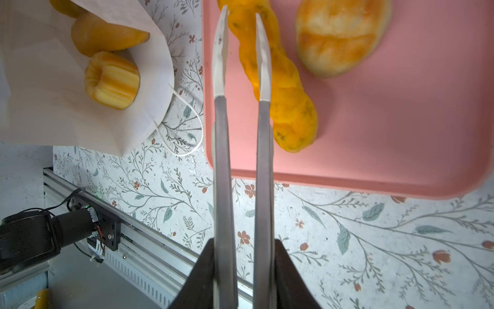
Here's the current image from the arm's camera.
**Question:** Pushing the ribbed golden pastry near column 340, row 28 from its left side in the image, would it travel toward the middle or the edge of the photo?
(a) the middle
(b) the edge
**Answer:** (b) the edge

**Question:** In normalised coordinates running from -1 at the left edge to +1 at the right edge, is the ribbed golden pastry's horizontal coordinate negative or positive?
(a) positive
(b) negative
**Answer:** (a) positive

